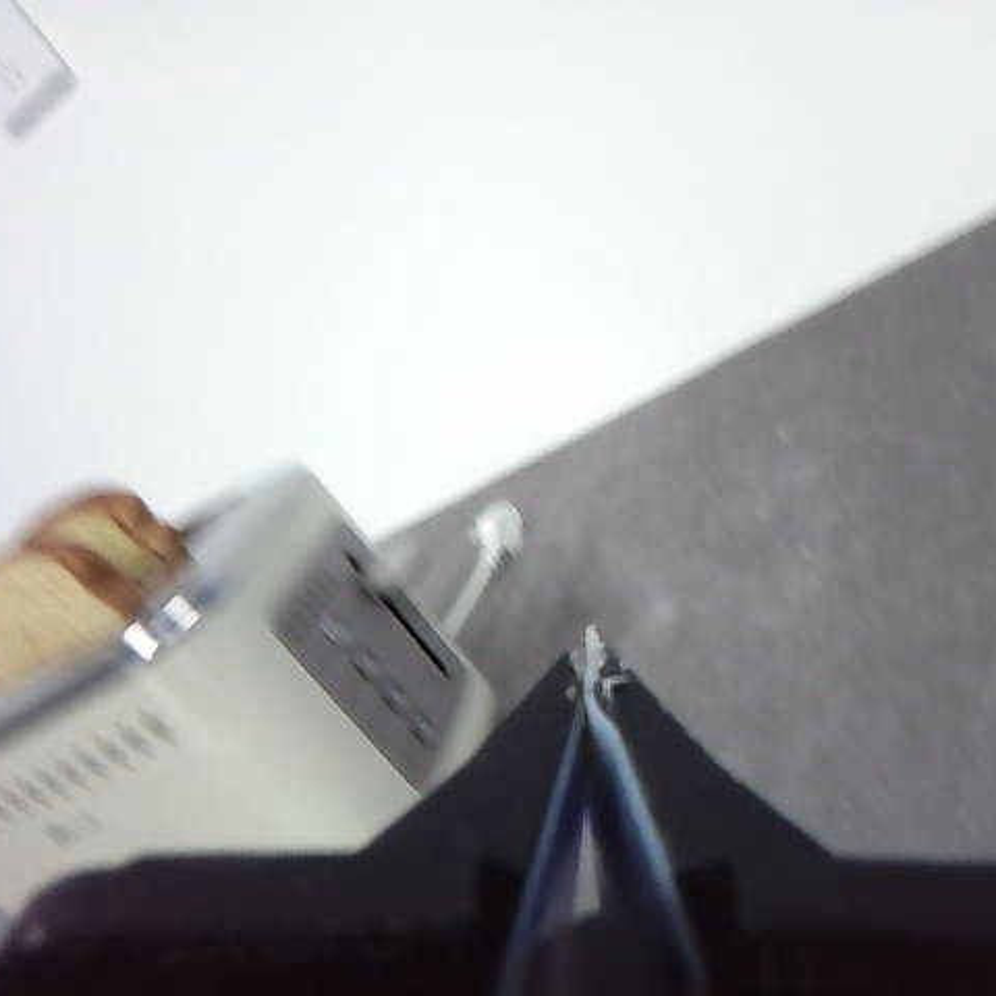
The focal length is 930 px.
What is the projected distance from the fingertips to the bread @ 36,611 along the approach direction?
26.7 cm.
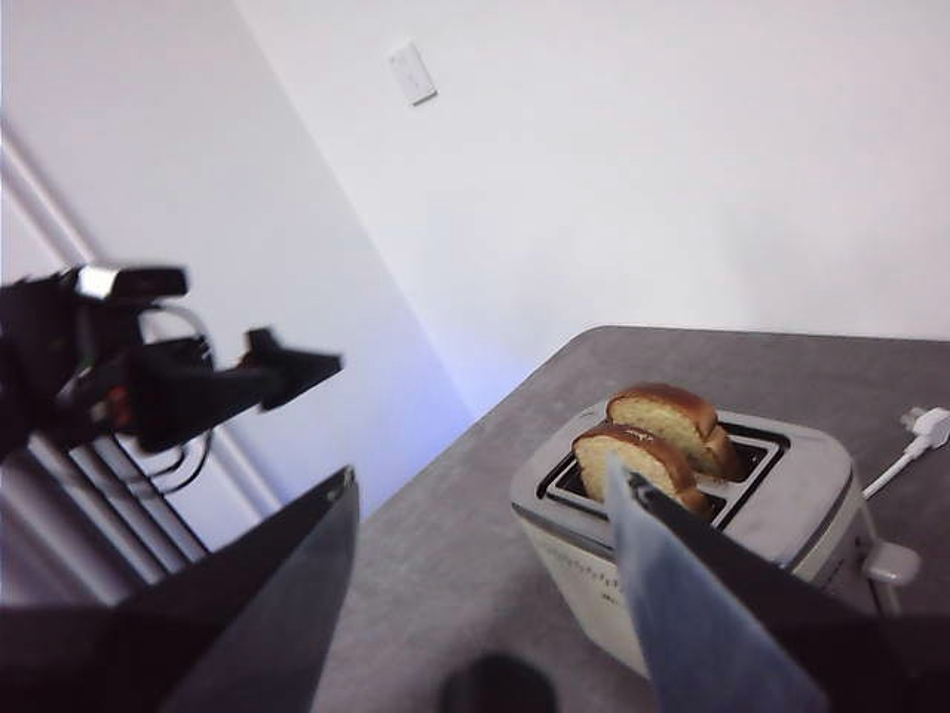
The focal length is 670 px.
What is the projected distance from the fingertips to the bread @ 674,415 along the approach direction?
32.9 cm.
